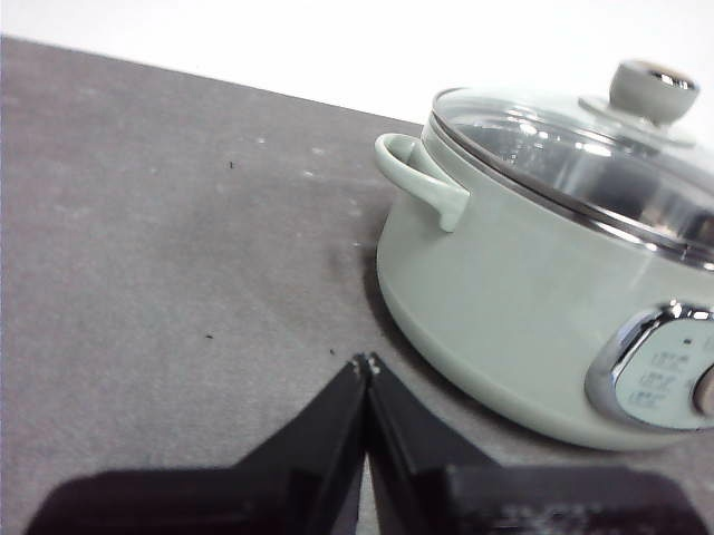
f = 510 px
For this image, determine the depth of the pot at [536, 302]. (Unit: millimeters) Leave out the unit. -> 244
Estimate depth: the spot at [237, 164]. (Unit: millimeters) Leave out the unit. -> 504
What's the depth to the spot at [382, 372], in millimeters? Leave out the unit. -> 120
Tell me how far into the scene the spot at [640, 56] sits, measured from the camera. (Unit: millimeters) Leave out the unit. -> 801
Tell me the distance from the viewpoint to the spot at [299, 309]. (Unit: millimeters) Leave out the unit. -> 340
